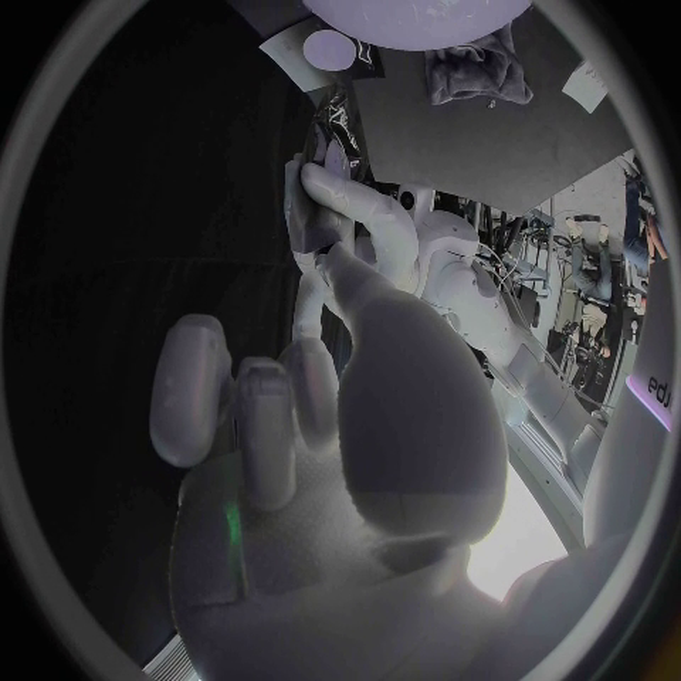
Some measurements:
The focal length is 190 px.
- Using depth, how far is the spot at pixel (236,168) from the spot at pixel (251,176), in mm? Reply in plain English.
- As the crow flies, the spot at pixel (236,168) to the spot at pixel (251,176) is 75mm.
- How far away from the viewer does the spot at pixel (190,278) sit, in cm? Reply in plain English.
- Looking through the camera, the spot at pixel (190,278) is about 45.6cm away.
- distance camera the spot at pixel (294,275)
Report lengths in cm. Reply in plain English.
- The distance from the camera to the spot at pixel (294,275) is 98.2cm.
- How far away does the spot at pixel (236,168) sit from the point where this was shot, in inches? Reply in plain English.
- The spot at pixel (236,168) appears at a camera distance of 18.8in.
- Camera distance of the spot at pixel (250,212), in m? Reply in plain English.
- Relative to the camera, the spot at pixel (250,212) sits at a depth of 0.597m.
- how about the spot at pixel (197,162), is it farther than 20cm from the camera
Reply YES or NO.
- YES
